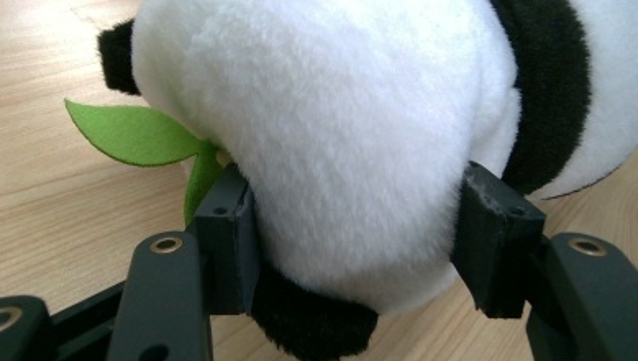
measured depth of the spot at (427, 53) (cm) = 7.8
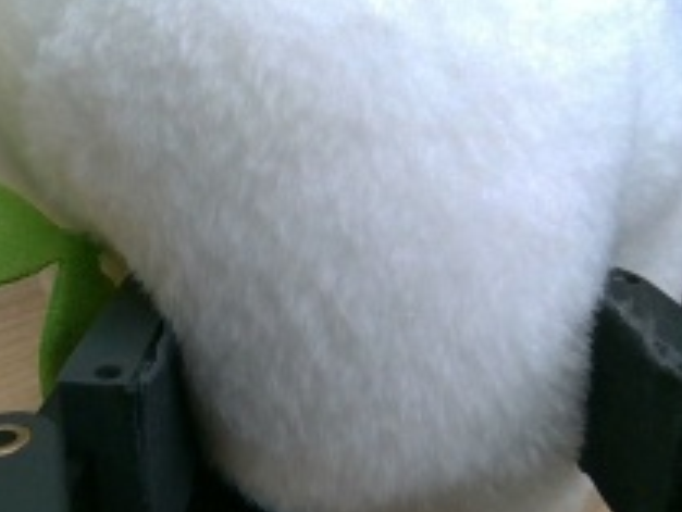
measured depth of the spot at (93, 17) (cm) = 7.7
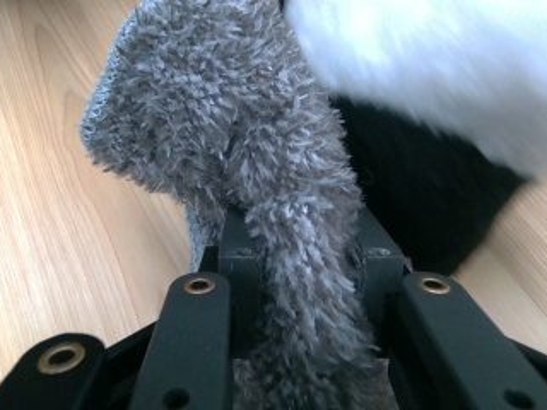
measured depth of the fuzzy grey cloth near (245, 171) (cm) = 8.7
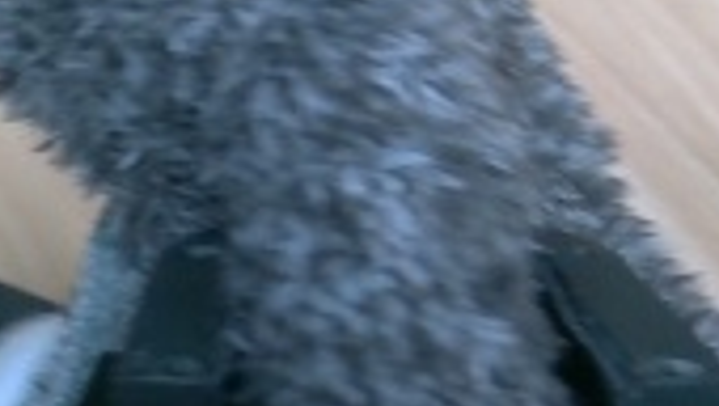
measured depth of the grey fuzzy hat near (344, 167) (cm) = 8.7
